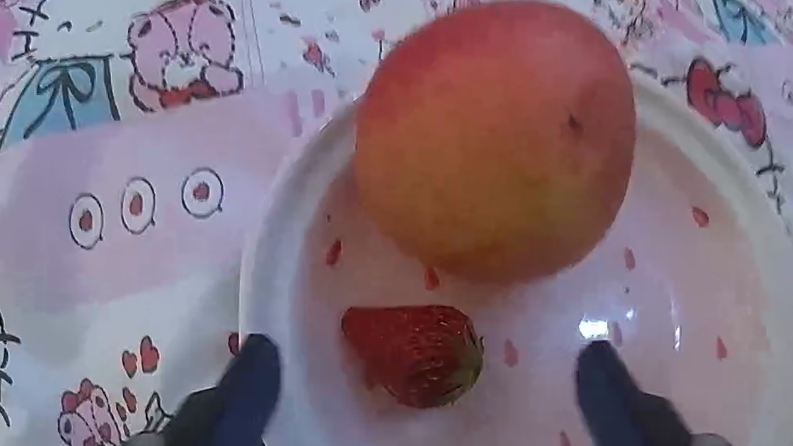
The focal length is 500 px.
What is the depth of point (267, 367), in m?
0.101
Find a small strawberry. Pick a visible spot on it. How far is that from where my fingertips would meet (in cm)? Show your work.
Where the fingertips would meet: at (425, 347), depth ≈ 13.1 cm
Small strawberry: at (425, 353), depth ≈ 12.9 cm
Forward = object depth - fingertip depth = 12.9 - 13.1 = -0.2 cm
Right of the fingertips ≈ 0.0 cm
Down from the fingertips ≈ 0.1 cm
Distance = sqrt(forward^2 + right^2 + down^2) = sqrt((-0.2)^2 + 0.0^2 + 0.1^2) = 0.2 cm
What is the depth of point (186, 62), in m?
0.157
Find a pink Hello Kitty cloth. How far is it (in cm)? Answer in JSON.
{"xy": [79, 67], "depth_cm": 14.4}
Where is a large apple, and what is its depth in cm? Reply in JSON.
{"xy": [497, 118], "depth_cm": 10.7}
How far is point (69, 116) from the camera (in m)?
0.141
